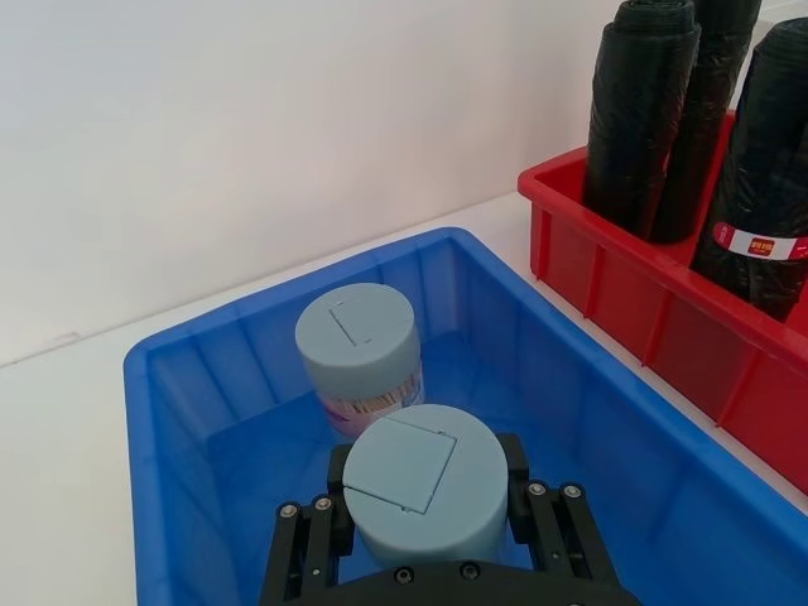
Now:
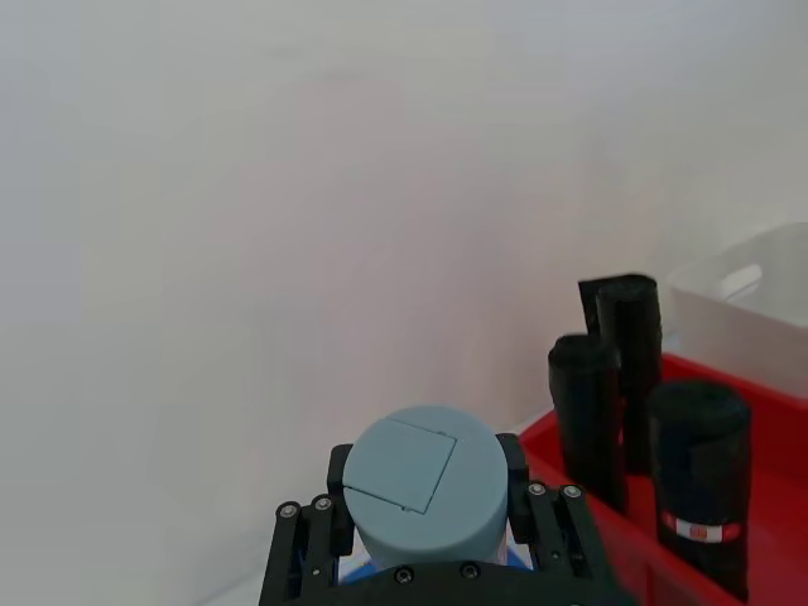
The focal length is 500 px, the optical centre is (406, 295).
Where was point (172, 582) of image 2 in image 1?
[98, 285]
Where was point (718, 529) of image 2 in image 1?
[791, 243]
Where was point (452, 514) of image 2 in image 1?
moved
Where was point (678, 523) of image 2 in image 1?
[736, 236]
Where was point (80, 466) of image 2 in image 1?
out of view
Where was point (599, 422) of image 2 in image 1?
[647, 129]
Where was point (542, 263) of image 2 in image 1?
out of view
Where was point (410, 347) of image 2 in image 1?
[410, 47]
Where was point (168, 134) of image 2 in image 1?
out of view
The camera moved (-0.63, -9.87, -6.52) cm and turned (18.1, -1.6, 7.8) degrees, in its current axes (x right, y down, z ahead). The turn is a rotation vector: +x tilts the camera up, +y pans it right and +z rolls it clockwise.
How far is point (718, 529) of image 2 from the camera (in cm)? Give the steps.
Same point in image 1: (791, 243)
Lens distortion: small
Without the rotation = (791, 243) rotated by (-18.1, 1.6, -7.8) degrees = (814, 348)
Shift in y = 348 - 529 = -181 px
Pixels from centre = 348 - 295 = 53 px
Depth = (focal length * move down - pixels from centre * move ahead) / shift = (500 * (-9.87) - 53 * (-6.52)) / (-181) = (-4935 - (-345.56)) / (-181) = -4589.44 / (-181) = 25.4 cm
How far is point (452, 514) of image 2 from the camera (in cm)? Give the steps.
Same point in image 1: it moved, so can't triangulate
Depth ≈ 14.3 cm
